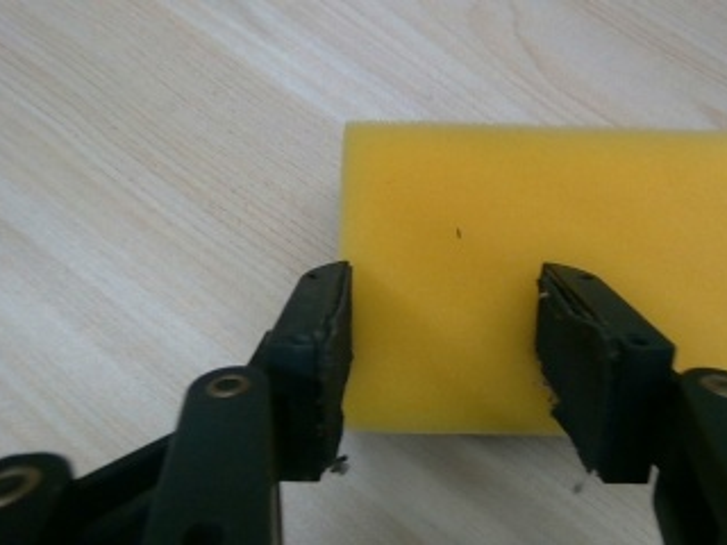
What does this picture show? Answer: Two black gripper fingers are positioned around a yellow rectangular sponge or foam block on a pale wood-grain surface.
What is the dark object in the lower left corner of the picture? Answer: A robot gripper finger
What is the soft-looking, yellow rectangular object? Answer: A sponge or foam block
Need the closer of the sponge at pixel (628, 228) and pixel (662, 30) to the camera. Answer: The sponge at pixel (628, 228)
What's the depth of pixel (566, 357) in this frame, in centimeters? Round it. Answer: Approx. 8 centimeters
